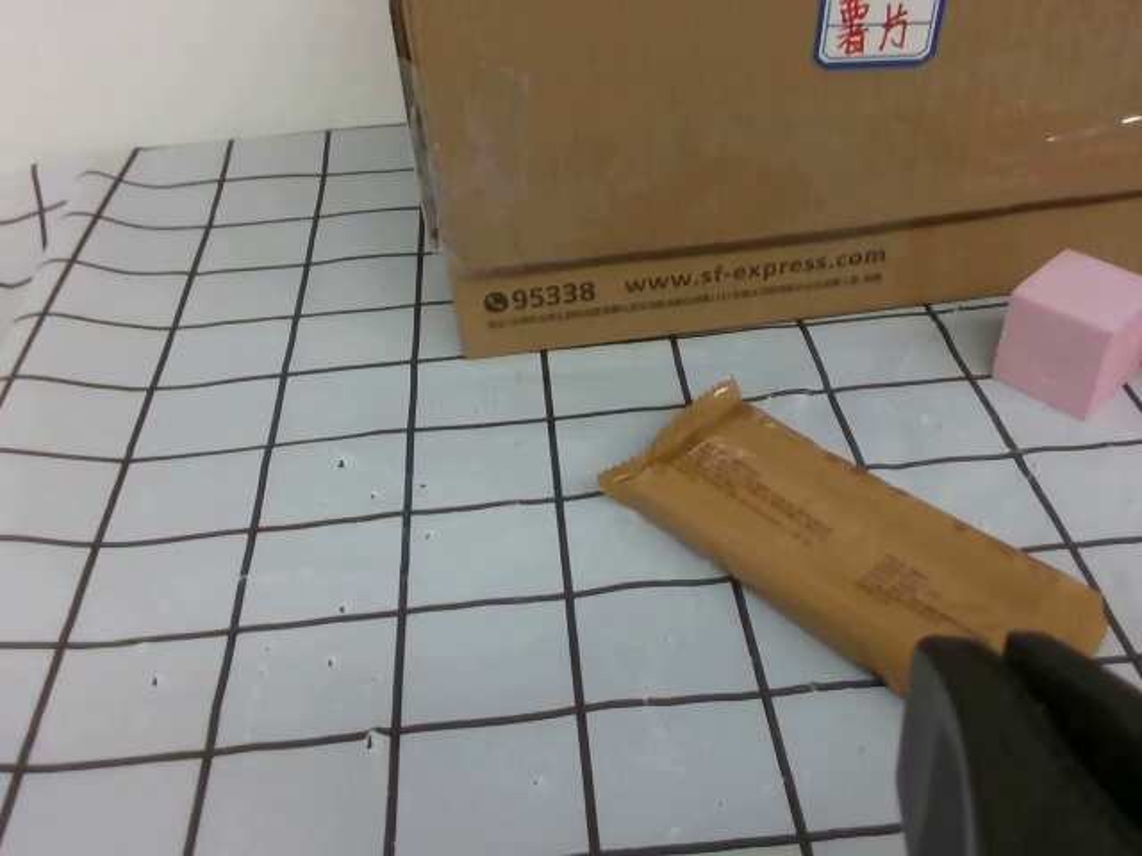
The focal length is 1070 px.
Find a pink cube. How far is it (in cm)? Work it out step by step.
Location: (1071, 329)
Edge pixels: (1049, 403), (1102, 261)
Apparent size = √((1102 − 1049)² + (403 − 261)²) = 152 px
True size ≈ 5.1 cm
Distance from the camera = focal length × true size ÷ apparent size = 1070 × 5.1 ÷ 152 = 35.9 cm
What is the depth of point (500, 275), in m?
0.376
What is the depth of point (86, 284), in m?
0.462
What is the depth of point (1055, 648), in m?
0.106
